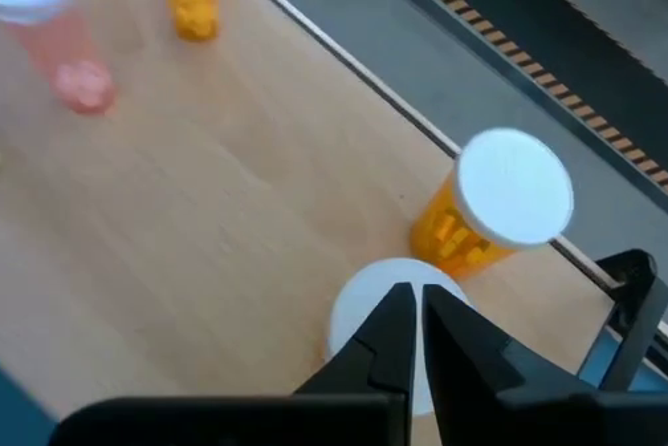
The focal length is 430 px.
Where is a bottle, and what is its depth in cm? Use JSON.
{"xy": [190, 28], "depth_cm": 20.7}
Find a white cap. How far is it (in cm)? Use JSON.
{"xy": [513, 181], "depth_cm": 14.8}
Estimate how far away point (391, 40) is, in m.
1.486
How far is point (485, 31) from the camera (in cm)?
161.4
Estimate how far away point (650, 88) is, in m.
1.741
